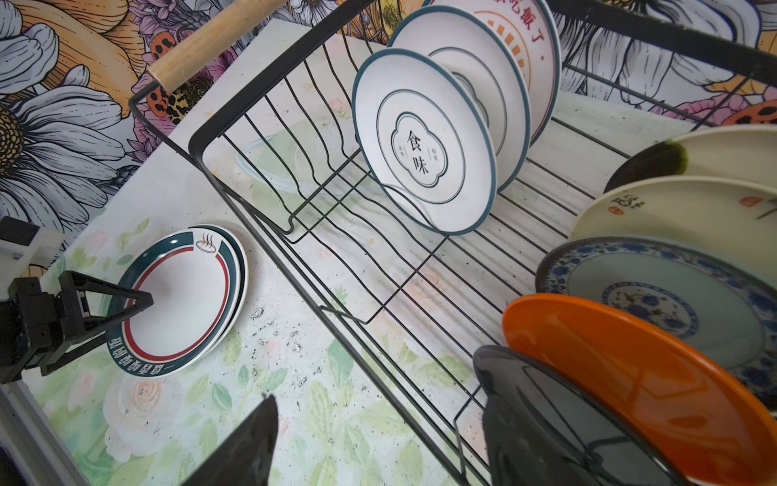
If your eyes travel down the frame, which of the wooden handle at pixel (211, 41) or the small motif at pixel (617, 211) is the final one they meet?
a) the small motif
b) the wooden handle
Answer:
a
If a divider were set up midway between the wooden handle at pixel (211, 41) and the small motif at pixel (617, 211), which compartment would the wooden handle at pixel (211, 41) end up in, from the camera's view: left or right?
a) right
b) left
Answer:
b
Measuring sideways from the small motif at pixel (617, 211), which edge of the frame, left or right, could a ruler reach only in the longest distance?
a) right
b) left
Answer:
b
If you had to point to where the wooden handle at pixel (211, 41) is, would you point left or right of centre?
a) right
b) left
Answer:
b
